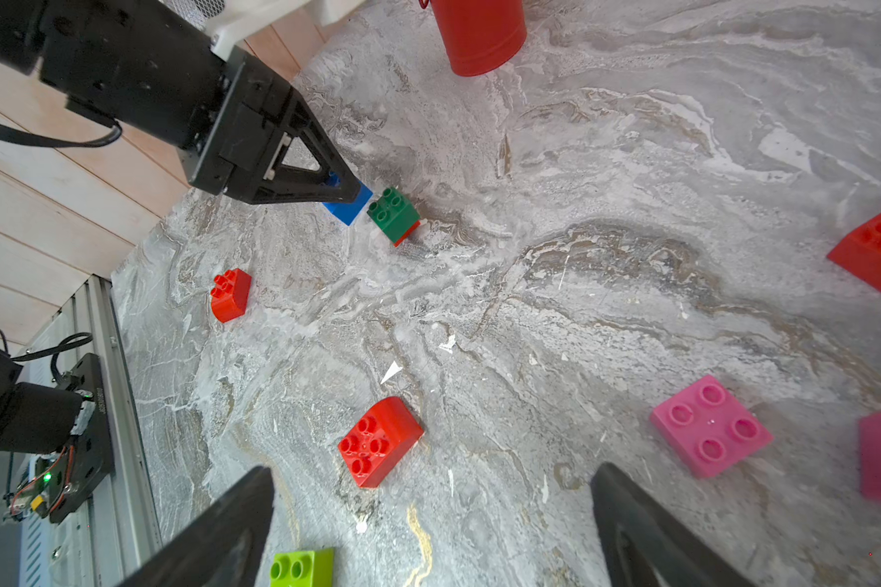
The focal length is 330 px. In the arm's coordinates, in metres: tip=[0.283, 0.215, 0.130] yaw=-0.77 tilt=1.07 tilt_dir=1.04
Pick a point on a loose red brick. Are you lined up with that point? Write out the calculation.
Loose red brick: pixel (380, 443)
Going straight down, the gripper lands at: (520, 501)
Gap right in the image ≈ -0.079 m
Gap up in the image ≈ 0.029 m
Image right, in the arm's axes = (cos(yaw), sin(yaw)) = (cos(-0.77), sin(-0.77)) = (0.718, -0.696)
Image up, in the arm's axes = (-sin(yaw), cos(yaw)) = (0.696, 0.718)
Move = gap right × image right + gap up × image up = -0.079 × (0.718, -0.696) + 0.029 × (0.696, 0.718) = (-0.037, 0.076) m
New position = tip + move = (0.283, 0.215) + (-0.037, 0.076) = (0.246, 0.291) m
Distance to move = √((-0.037)² + 0.076²) = 0.085 m
Lined up (within 0.02 m)? 0.085 ≥ 0.02, so no
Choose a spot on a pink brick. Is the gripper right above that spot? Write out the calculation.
Pink brick: pixel (710, 424)
Going straight down, the gripper lands at: (520, 501)
Gap right in the image ≈ 0.095 m
Gap up in the image ≈ 0.027 m
Image right, in the arm's axes = (cos(yaw), sin(yaw)) = (cos(-0.77), sin(-0.77)) = (0.718, -0.696)
Image up, in the arm's axes = (-sin(yaw), cos(yaw)) = (0.696, 0.718)
Move = gap right × image right + gap up × image up = 0.095 × (0.718, -0.696) + 0.027 × (0.696, 0.718) = (0.087, -0.047) m
New position = tip + move = (0.283, 0.215) + (0.087, -0.047) = (0.370, 0.168) m
Distance to move = √(0.087² + (-0.047)²) = 0.099 m
Lined up (within 0.02 m)? 0.099 ≥ 0.02, so no
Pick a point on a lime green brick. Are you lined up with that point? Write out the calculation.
Lime green brick: pixel (302, 571)
Going straight down, the gripper lands at: (520, 501)
Gap right in the image ≈ -0.129 m
Gap up in the image ≈ -0.034 m
Image right, in the arm's axes = (cos(yaw), sin(yaw)) = (cos(-0.77), sin(-0.77)) = (0.718, -0.696)
Image up, in the arm's axes = (-sin(yaw), cos(yaw)) = (0.696, 0.718)
Move = gap right × image right + gap up × image up = -0.129 × (0.718, -0.696) + (-0.034) × (0.696, 0.718) = (-0.116, 0.065) m
New position = tip + move = (0.283, 0.215) + (-0.116, 0.065) = (0.167, 0.280) m
Distance to move = √((-0.116)² + 0.065²) = 0.133 m
Lined up (within 0.02 m)? 0.133 ≥ 0.02, so no
